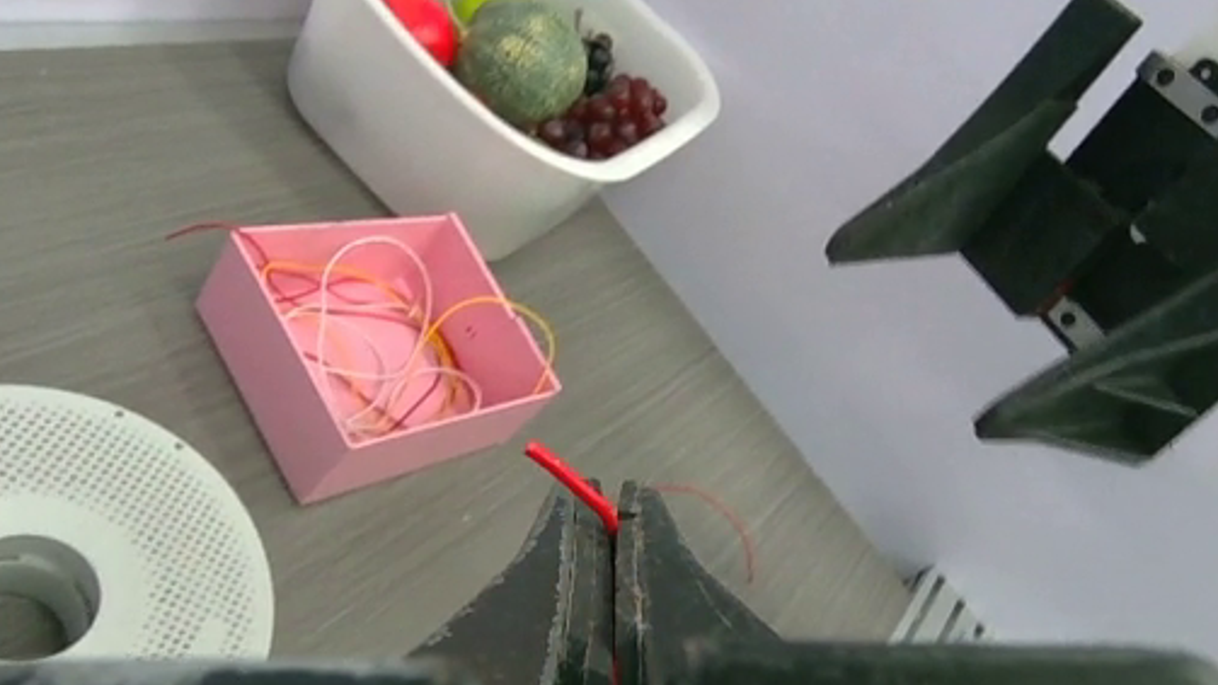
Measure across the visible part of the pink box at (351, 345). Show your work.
Actual size: about 18.1 cm
Edges: (246, 400), (489, 273)
Size in the image = sqrt((489 - 246)^2 + (400 - 273)^2) = 274 px
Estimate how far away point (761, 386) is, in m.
0.957
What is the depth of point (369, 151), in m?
0.699
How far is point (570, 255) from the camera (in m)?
0.851
